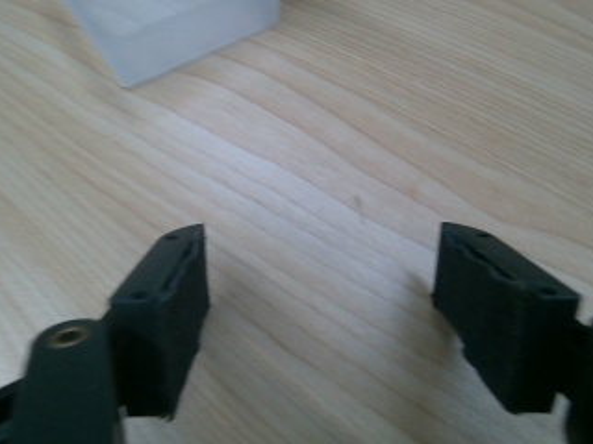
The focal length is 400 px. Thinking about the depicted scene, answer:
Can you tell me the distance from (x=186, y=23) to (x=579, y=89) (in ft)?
0.47

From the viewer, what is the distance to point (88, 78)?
14.8cm

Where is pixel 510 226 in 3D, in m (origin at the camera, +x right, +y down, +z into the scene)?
(0.063, 0.001, 0.120)

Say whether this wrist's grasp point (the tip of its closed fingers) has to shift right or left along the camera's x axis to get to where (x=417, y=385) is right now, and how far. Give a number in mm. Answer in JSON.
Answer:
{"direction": "right", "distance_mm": 24}

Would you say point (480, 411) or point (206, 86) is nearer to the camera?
point (480, 411)

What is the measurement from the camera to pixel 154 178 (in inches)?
4.96

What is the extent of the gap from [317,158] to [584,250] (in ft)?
0.27

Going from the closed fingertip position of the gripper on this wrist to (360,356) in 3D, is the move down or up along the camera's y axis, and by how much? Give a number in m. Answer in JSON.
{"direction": "down", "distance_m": 0.025}

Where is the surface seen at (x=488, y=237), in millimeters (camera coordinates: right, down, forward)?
(39, 3, 83)

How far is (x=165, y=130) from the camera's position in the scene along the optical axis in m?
0.14

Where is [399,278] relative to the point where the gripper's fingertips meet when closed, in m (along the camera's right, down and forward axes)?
(0.022, 0.007, -0.001)

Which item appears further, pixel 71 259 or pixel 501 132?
pixel 501 132

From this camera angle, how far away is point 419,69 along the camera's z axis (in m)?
0.15

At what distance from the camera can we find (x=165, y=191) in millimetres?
124

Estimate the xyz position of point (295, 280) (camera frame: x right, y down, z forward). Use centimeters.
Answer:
(0.0, 1.6, 11.1)

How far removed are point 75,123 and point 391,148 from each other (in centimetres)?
10.9

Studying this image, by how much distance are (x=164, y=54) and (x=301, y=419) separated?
0.13m

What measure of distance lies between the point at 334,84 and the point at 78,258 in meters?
0.10

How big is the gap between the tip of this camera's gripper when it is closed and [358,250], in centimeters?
1.2

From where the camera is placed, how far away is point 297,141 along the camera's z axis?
13.4cm

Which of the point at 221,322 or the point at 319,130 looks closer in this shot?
the point at 221,322

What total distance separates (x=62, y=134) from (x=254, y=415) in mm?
111

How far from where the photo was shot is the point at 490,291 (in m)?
0.07

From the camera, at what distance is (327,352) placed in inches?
3.99

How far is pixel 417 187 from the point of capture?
0.13m

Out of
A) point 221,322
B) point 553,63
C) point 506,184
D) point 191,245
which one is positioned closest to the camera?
point 191,245

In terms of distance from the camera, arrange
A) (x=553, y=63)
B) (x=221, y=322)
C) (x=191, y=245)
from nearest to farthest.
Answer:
(x=191, y=245)
(x=221, y=322)
(x=553, y=63)
